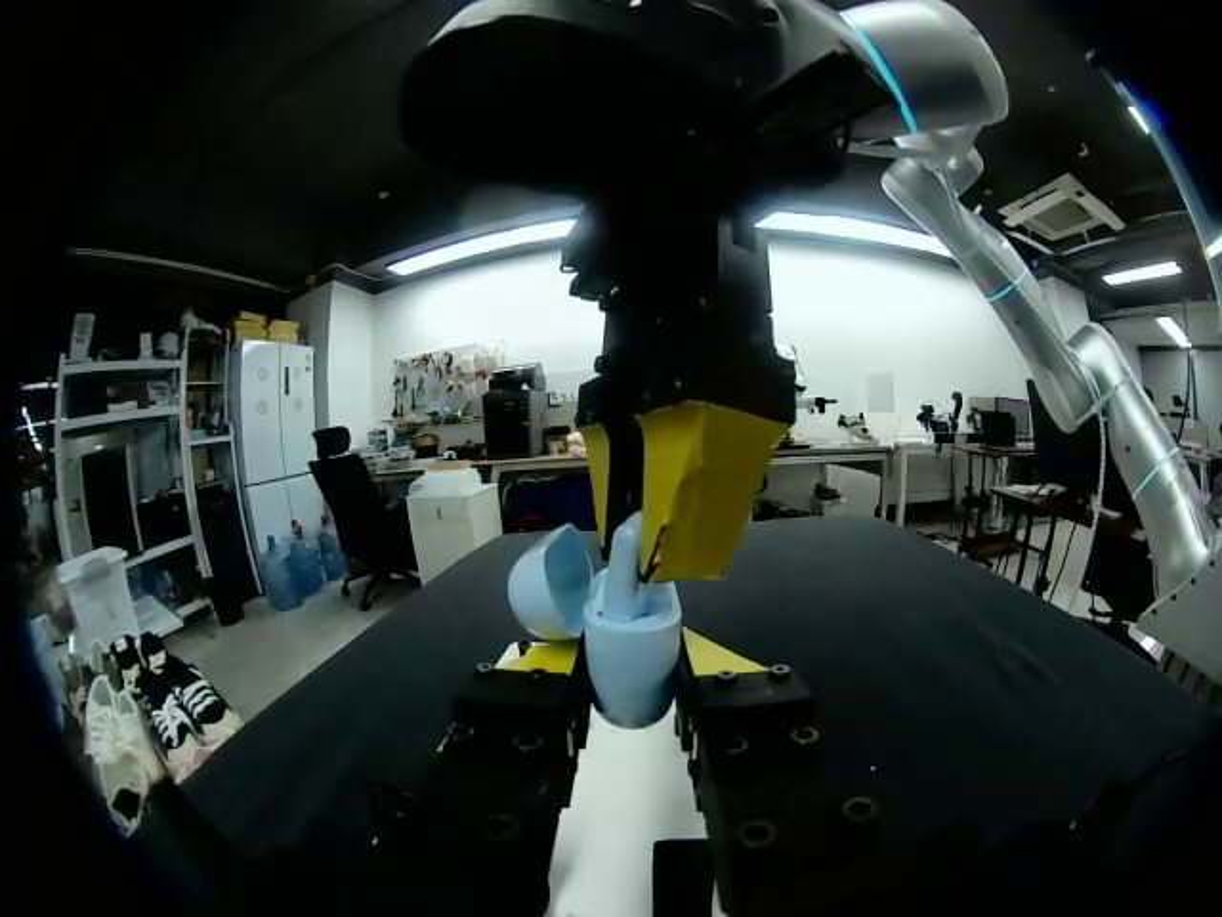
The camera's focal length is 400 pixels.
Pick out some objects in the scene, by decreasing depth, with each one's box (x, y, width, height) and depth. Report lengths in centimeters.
blue water bottle: [319, 516, 29, 65], 232.3 cm
black office chair: [309, 428, 107, 183], 204.5 cm
white storage bin: [407, 483, 95, 100], 204.4 cm
blue water bottle: [288, 520, 39, 78], 200.7 cm

